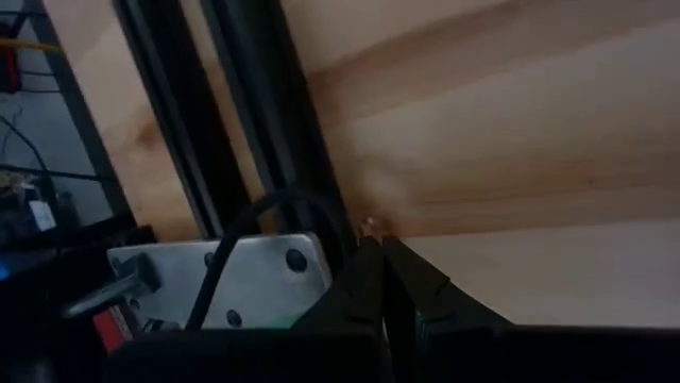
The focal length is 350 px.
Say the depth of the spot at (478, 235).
11.1 cm
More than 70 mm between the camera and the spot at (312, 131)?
Yes
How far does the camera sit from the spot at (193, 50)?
14.4 cm
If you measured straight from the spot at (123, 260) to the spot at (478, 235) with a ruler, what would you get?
20.4 cm
